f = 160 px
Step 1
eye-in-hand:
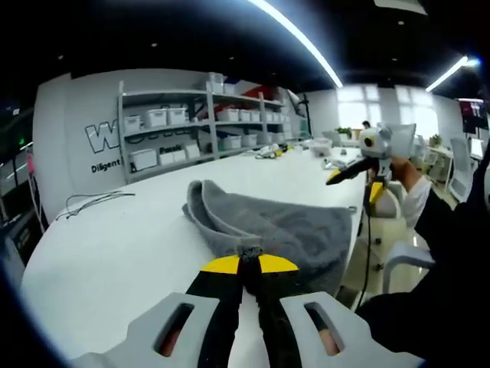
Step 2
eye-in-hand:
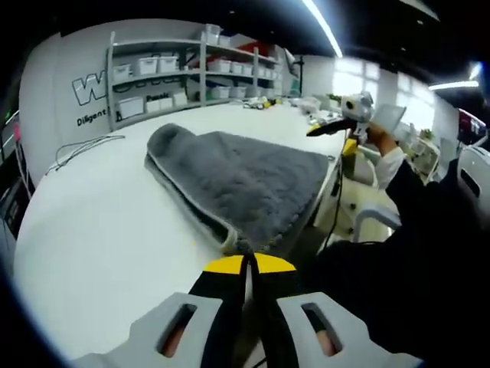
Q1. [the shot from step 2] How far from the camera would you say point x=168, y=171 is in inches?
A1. ~10.5 inches.

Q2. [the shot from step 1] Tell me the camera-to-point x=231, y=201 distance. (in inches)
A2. ~16.0 inches.

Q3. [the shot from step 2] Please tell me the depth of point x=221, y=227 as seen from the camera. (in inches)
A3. ~6.9 inches.

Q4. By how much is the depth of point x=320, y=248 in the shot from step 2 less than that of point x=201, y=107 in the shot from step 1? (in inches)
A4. 106.4 inches.

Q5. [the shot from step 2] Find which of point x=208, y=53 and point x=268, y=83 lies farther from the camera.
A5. Point x=268, y=83.

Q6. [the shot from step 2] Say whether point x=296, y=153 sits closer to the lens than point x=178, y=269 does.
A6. No.

